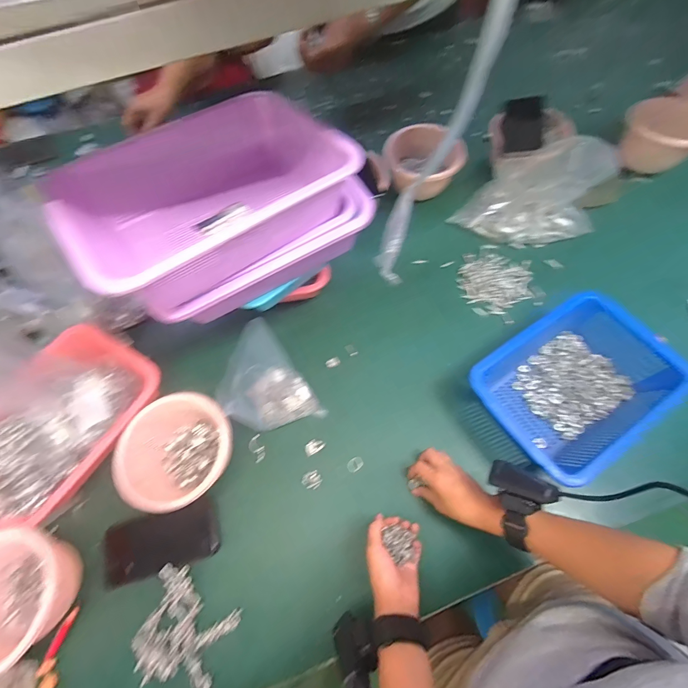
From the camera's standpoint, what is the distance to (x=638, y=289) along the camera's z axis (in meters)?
0.95

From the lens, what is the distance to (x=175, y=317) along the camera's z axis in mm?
396

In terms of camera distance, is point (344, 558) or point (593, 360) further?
point (593, 360)

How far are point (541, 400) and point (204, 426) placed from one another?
537 millimetres

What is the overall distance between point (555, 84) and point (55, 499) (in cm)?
151.4

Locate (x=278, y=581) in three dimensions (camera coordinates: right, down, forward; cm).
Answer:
(-9.4, 33.7, 48.7)

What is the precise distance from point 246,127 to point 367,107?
576mm

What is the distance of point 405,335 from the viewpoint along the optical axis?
1.994 feet

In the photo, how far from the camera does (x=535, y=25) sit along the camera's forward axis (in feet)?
3.23

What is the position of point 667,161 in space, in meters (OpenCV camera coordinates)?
(0.673, -0.380, 0.713)

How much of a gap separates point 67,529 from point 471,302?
759mm

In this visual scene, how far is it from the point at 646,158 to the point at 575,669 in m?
0.94

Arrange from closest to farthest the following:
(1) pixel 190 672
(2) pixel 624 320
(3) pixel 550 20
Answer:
(1) pixel 190 672 < (2) pixel 624 320 < (3) pixel 550 20

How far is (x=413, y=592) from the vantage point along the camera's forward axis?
1.326 ft

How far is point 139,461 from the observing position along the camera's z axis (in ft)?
1.61

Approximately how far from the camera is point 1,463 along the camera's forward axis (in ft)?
1.49

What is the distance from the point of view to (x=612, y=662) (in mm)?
289

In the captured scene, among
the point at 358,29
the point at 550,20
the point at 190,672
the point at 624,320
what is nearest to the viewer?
the point at 190,672

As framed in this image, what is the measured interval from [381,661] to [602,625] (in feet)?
0.71

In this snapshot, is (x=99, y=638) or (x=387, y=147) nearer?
(x=99, y=638)

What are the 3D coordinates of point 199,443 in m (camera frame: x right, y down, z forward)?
(-0.226, 0.156, 0.537)

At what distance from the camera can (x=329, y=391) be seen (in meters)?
0.57

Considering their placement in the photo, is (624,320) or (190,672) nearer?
(190,672)
